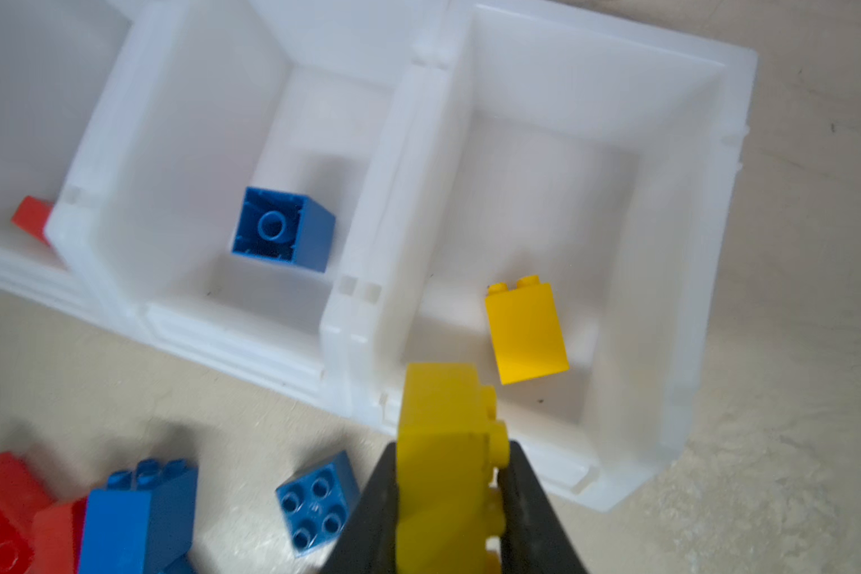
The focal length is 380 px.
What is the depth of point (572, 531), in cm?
19.6
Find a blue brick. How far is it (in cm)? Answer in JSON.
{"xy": [138, 516], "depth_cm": 18.4}
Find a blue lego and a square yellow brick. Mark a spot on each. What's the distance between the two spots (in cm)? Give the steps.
Blue lego: pixel (284, 226), depth ≈ 18.6 cm
Square yellow brick: pixel (523, 322), depth ≈ 17.9 cm
Difference across the image ≈ 12.3 cm
Depth difference = 18.6 - 17.9 = 0.7 cm
Distance = sqrt(difference across the image^2 + depth difference^2) = sqrt(12.3^2 + 0.7^2) = 12.3 cm
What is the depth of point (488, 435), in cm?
7.8
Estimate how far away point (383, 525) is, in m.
0.07
